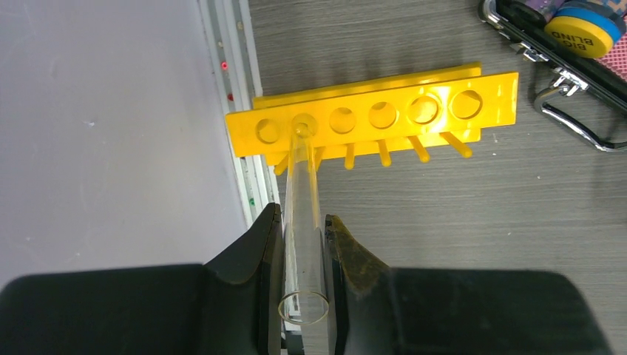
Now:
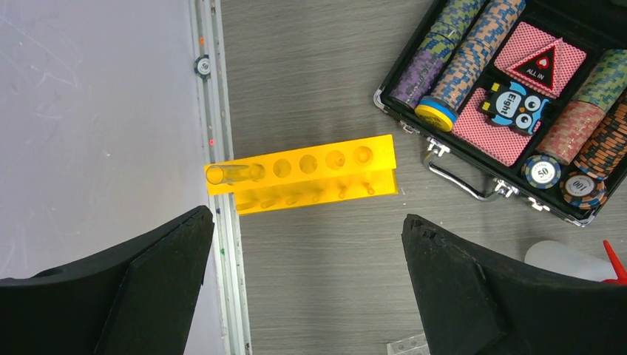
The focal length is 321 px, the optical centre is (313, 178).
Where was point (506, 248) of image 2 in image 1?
[617, 207]
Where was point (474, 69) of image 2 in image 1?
out of view
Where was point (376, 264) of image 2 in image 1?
[447, 224]
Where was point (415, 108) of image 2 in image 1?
[550, 21]
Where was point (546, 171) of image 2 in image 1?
out of view
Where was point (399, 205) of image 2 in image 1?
[487, 155]
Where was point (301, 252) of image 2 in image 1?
[355, 211]
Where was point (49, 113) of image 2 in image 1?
out of view
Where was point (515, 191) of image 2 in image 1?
out of view
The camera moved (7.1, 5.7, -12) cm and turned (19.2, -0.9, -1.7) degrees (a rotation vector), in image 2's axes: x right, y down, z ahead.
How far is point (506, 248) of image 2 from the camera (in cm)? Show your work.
In image 1: (617, 207)
Lens distortion: small
Without the rotation = (617, 207) rotated by (-19.2, 0.9, 1.7) degrees = (655, 336)
Shift in x = 655 − 506 = 149 px
Pixels from centre = 655 − 313 = 342 px
Depth = (focal length × move right − pixels from centre × move ahead) / shift = (321 × 7.1 − 342 × (-12)) / 149 = (2279.1 − (-4104)) / 149 = 6383.1 / 149 = 42.8 cm
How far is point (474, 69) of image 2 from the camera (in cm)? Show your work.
In image 1: out of view, so can't triangulate
Depth ≈ 38.0 cm
